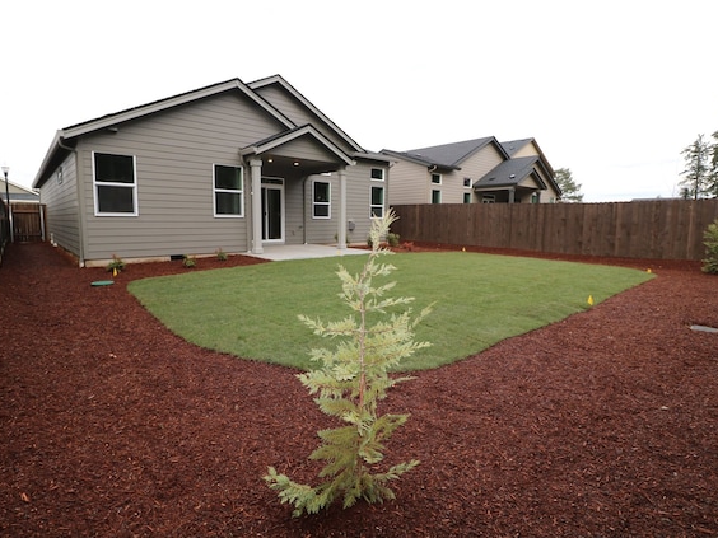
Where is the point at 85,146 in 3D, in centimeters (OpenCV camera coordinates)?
(-661, -296, 917)

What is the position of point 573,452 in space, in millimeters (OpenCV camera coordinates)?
(1332, 1141, 2480)

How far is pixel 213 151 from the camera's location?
1114 centimetres

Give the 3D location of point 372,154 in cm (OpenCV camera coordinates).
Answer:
(53, -470, 1598)

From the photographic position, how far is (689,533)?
1806 mm

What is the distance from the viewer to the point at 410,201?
23.3 meters

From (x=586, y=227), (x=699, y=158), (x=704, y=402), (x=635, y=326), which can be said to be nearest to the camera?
(x=704, y=402)

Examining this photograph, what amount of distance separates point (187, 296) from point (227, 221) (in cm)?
561

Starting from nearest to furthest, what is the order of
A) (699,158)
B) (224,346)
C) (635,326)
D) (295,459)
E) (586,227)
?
(295,459) < (224,346) < (635,326) < (586,227) < (699,158)

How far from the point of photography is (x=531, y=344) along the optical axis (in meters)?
4.53

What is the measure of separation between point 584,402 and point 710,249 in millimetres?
9860

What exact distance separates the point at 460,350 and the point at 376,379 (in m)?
2.66

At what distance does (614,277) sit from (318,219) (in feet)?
31.5

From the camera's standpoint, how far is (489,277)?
854 cm

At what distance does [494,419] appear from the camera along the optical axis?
113 inches

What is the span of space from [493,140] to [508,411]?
2567 centimetres

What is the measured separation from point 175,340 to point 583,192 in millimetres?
65819

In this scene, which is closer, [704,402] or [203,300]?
[704,402]

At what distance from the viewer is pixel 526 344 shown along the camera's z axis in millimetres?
4524

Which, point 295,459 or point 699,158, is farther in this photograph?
point 699,158

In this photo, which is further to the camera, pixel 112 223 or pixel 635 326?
pixel 112 223

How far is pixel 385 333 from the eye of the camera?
185cm

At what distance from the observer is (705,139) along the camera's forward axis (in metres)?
40.6
